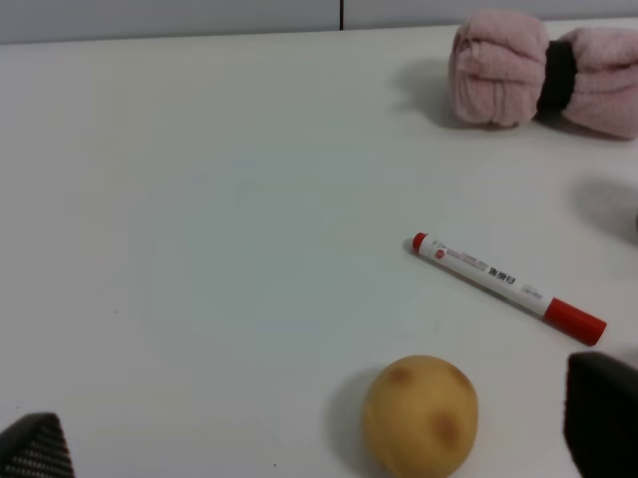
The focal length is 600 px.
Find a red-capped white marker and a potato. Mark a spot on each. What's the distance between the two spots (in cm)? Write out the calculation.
Red-capped white marker: at (565, 318), depth ≈ 42.1 cm
Potato: at (422, 407), depth ≈ 33.3 cm
Offset in the image plane ≈ 12.0 cm
Depth offset = 42.1 - 33.3 = 8.8 cm
Straight-line distance = sqrt(offset in the image plane^2 + depth offset^2) = sqrt(12.0^2 + 8.8^2) = 14.9 cm
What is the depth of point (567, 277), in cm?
46.1
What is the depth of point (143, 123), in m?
0.579
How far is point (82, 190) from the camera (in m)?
0.520
